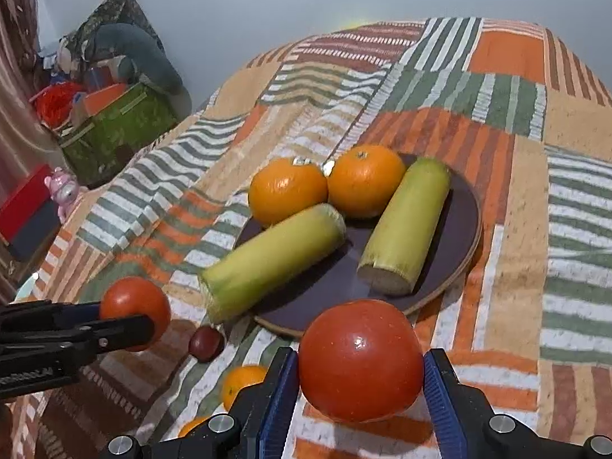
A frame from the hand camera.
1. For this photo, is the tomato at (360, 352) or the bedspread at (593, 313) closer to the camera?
the tomato
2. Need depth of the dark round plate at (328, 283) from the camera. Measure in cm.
approx. 23.6cm
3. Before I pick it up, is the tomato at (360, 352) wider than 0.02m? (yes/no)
yes
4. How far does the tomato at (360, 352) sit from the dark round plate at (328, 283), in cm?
approx. 13.4cm
